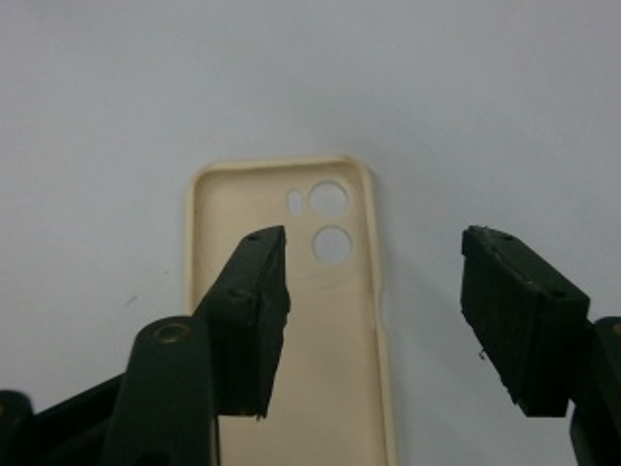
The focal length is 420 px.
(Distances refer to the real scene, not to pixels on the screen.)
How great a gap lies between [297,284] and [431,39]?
0.135 meters

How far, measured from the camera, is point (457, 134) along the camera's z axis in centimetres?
19.5

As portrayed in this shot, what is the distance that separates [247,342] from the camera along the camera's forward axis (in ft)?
0.235

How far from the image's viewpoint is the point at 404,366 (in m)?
0.180

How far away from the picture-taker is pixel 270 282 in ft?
0.272

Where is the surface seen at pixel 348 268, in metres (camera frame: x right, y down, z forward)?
(0.017, 0.016, 0.187)

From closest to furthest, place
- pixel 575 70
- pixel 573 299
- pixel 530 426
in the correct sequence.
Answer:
pixel 573 299 → pixel 530 426 → pixel 575 70

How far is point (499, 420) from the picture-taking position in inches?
6.88

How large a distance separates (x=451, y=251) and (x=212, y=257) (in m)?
0.107

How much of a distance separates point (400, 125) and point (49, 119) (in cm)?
16.4

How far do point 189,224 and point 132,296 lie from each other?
3.9 centimetres

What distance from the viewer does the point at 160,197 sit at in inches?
7.71

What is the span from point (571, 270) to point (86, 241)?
21.8cm

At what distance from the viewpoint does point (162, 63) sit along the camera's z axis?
8.11 inches

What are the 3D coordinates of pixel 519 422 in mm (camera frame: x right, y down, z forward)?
(89, 81, 174)

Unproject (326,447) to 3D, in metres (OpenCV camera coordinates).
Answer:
(0.007, 0.090, 0.176)

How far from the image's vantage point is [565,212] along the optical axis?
0.187m

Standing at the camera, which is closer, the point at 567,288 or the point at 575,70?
the point at 567,288

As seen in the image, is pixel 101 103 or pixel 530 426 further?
pixel 101 103

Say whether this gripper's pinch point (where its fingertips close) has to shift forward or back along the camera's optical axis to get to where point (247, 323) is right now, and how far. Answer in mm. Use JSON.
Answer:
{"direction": "back", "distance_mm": 41}

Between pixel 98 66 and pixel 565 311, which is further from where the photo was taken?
pixel 98 66

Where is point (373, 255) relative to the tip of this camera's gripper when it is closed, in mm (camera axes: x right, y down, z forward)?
(12, 4, 75)

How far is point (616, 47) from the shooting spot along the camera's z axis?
0.198m

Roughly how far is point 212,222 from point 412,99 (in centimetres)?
11.0

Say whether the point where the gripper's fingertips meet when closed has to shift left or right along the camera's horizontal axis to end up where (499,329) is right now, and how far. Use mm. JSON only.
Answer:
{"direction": "right", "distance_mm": 21}

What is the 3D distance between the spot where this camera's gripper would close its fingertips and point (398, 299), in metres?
0.080

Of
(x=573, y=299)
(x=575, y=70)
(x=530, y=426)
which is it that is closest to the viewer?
(x=573, y=299)
